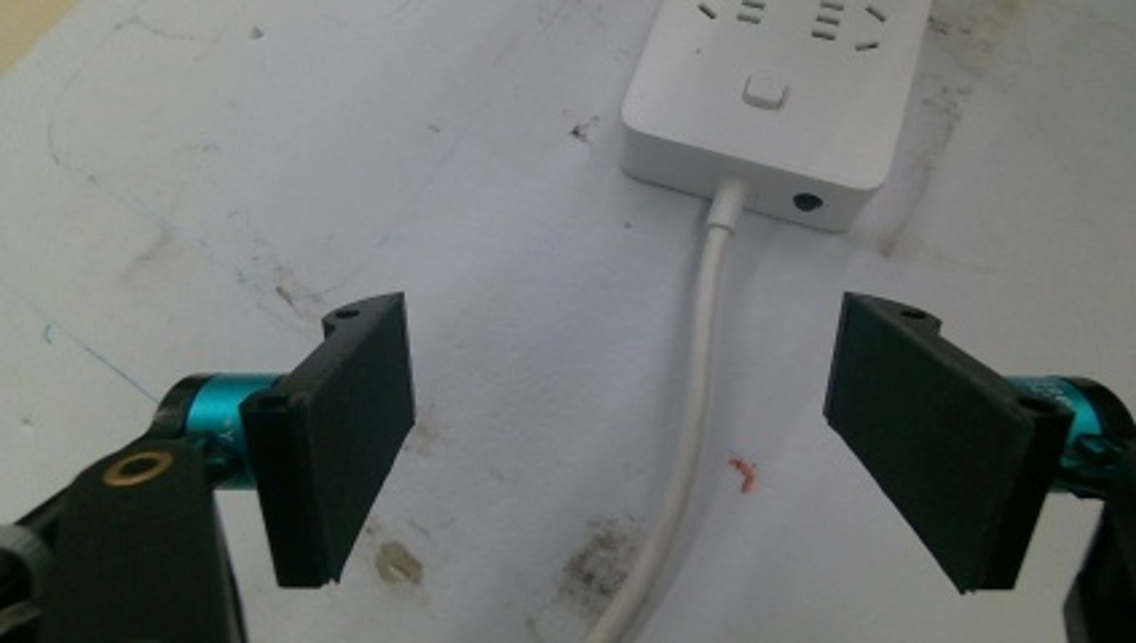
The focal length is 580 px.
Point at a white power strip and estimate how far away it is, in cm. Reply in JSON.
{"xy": [767, 95], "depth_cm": 18.5}
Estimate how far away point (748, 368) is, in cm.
19.2
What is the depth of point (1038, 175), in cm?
20.2
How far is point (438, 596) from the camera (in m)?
0.18
